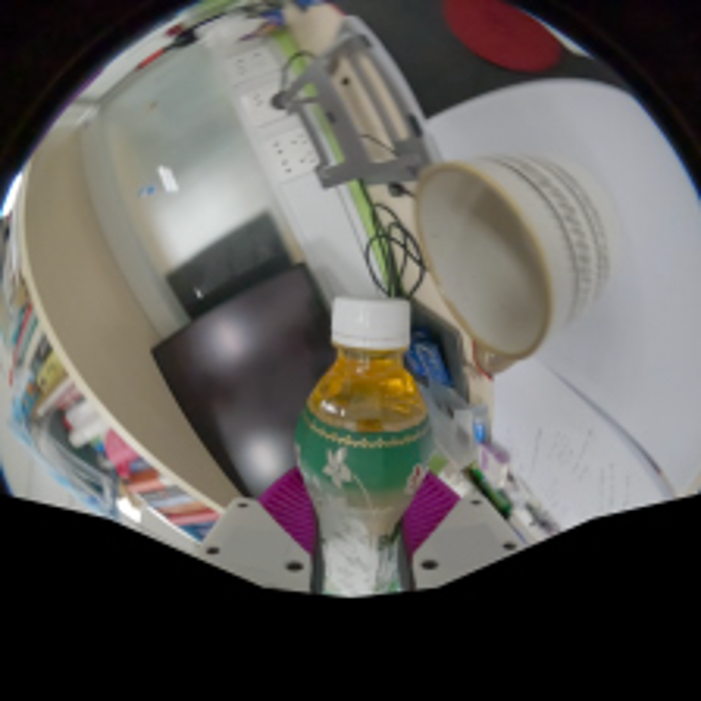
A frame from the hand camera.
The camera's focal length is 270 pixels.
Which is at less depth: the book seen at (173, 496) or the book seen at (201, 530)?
Of the book seen at (201, 530) and the book seen at (173, 496), the one nearer the lens is the book seen at (173, 496).
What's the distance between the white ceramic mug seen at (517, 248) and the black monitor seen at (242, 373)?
Straight-line distance, the white ceramic mug seen at (517, 248) to the black monitor seen at (242, 373): 42 cm.
